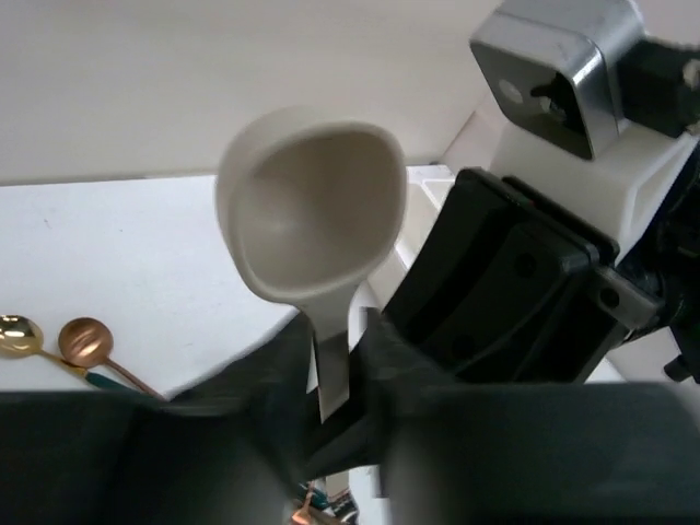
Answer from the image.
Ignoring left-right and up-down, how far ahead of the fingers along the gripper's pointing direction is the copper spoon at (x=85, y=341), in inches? Only counting the approach direction, the copper spoon at (x=85, y=341) is forward of the fingertip plane by 5.1 in.
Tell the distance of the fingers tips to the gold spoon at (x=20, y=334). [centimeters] The gap between the jaw tips and the gold spoon at (x=20, y=334) is about 40.9 cm.
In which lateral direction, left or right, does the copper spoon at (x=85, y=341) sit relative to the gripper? For alignment with the copper spoon at (x=85, y=341), the direction of travel is left.
